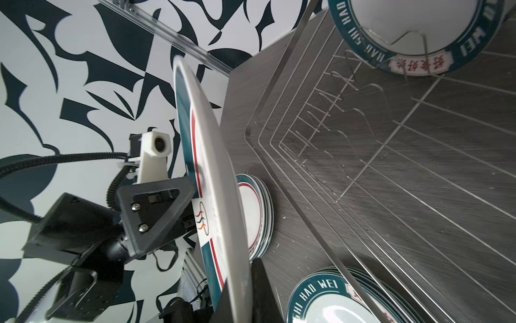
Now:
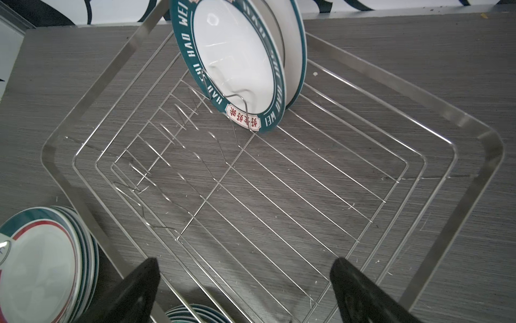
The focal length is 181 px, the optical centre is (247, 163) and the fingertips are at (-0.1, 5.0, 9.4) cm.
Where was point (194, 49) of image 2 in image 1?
[350, 13]
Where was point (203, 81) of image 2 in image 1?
[360, 44]
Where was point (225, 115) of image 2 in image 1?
[389, 72]
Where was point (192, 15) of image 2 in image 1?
out of view
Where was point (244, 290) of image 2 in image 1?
[428, 277]
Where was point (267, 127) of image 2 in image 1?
[465, 58]
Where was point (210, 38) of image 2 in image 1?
out of view
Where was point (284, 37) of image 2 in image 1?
out of view
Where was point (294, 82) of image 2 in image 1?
out of view
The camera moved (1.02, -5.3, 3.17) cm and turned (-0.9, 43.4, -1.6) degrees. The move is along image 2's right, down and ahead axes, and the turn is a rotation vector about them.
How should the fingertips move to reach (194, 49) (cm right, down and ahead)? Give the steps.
Match in image 1: (350, 13)
Lens distortion: small, but non-square pixels can throw off triangulation
Depth by eye ≈ 25.3 cm
Right of the camera ≈ -7.3 cm
Down from the camera ≈ -14.9 cm
From the fingertips = (right, down, depth) - fingertips = (-7.3, -14.9, 25.3) - (-0.1, 5.0, 9.4) = (-7.2, -19.9, 15.9) cm
Between the fingers? no
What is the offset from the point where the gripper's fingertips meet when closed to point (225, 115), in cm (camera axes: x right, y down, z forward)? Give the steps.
Match in image 1: (389, 72)
Lens distortion: small
Without the rotation = (389, 72) rotated by (0.9, -43.4, 1.6) degrees = (232, 90)
Parallax in y = 90 - 115 = -25 px
Pixels from centre = 90 - 163 = -73 px
Depth = (focal length × move down - pixels from centre × move ahead) / parallax = (181 × (-5.3) - (-73) × 3.17) / (-25) = (-959.3 - (-231.41)) / (-25) = -727.89 / (-25) = 29.1 cm
Right of the camera ≈ -3.5 cm
Down from the camera ≈ -7.1 cm
From the fingertips = (right, down, depth) - fingertips = (-3.5, -7.1, 29.1) - (-0.1, 5.0, 9.4) = (-3.4, -12.1, 19.7) cm
Between the fingers? no
